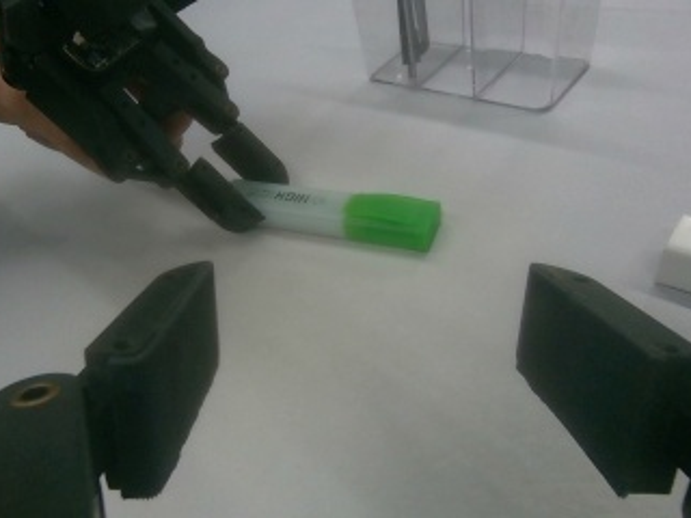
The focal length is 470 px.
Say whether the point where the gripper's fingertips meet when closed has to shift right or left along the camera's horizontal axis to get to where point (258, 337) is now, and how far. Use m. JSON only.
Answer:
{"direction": "left", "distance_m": 0.041}

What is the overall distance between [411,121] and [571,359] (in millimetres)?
221

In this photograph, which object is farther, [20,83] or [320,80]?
[320,80]

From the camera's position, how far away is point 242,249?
23.6cm

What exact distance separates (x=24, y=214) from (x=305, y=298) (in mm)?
231

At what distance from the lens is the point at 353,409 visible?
0.166m

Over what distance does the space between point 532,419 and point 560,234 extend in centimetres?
8.4

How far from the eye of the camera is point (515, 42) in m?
0.238

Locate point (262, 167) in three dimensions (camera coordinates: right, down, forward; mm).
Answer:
(-44, -48, 246)

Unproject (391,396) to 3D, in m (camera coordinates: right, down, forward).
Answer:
(0.016, 0.048, 0.167)

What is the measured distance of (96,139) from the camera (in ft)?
0.634

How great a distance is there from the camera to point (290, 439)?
0.164 meters

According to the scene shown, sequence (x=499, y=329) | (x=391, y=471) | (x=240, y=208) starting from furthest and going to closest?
1. (x=240, y=208)
2. (x=499, y=329)
3. (x=391, y=471)

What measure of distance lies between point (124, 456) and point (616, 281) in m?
0.175

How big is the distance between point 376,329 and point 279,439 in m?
0.055

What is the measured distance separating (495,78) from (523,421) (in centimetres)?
18.8

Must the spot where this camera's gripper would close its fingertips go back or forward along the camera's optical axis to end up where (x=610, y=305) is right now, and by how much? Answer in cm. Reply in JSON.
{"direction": "back", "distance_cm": 3.4}

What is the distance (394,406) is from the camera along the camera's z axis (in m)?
0.164

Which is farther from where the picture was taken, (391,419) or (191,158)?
(191,158)

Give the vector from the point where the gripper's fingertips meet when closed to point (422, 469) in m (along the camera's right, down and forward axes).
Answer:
(0.020, 0.060, 0.035)

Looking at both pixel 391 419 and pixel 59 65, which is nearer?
pixel 391 419

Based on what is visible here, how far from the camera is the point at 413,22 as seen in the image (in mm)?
268

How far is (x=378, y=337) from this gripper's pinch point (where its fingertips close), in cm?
7.6

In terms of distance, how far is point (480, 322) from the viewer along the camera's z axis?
0.179 meters

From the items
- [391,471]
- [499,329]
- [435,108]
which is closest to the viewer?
[391,471]

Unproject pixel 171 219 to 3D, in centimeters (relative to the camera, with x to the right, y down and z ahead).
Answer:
(-10.1, -2.3, 26.8)

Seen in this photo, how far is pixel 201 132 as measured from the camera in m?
0.328
